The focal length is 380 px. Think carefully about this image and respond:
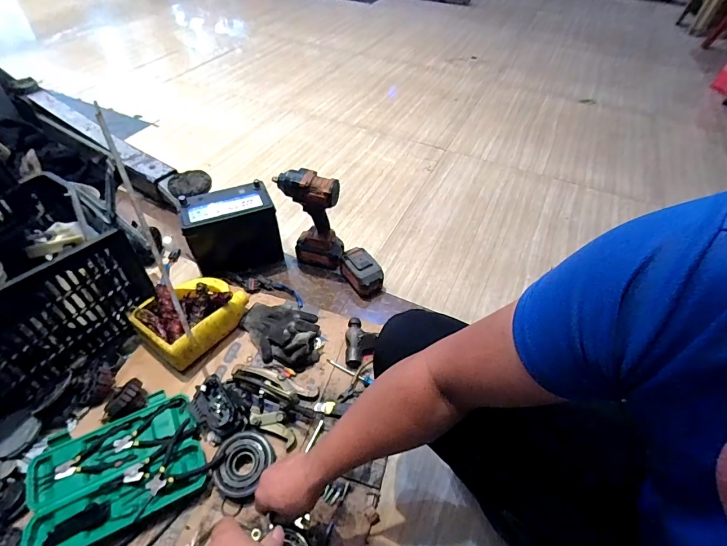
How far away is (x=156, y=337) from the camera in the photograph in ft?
2.70

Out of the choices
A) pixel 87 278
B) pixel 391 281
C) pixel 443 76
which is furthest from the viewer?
pixel 443 76

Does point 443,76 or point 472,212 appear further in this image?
point 443,76

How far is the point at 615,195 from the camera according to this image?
1.44 metres

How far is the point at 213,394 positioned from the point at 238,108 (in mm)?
1561

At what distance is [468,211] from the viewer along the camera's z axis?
1361 mm

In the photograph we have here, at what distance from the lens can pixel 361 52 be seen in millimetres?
2440

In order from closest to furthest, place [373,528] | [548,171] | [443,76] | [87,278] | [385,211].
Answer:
[373,528], [87,278], [385,211], [548,171], [443,76]

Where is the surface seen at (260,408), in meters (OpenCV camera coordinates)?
(-0.221, 0.289, 0.814)

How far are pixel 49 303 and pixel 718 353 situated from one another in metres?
1.00

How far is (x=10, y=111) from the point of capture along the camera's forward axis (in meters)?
1.39

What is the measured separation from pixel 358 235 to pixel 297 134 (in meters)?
0.67

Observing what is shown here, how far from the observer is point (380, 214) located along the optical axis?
130.1 centimetres

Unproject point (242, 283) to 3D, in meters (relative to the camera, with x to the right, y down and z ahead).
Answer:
(-0.332, 0.030, 1.046)

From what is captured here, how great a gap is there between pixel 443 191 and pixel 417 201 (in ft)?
0.43

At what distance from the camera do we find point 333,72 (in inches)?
85.12

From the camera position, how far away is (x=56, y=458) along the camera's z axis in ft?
2.39

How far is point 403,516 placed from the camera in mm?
700

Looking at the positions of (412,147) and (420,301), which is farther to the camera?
(412,147)

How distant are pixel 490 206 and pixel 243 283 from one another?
0.88 m

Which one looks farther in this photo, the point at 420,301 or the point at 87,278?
the point at 420,301

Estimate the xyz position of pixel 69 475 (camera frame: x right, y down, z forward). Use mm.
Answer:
(-547, 376, 710)

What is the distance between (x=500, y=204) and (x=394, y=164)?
42.1 cm
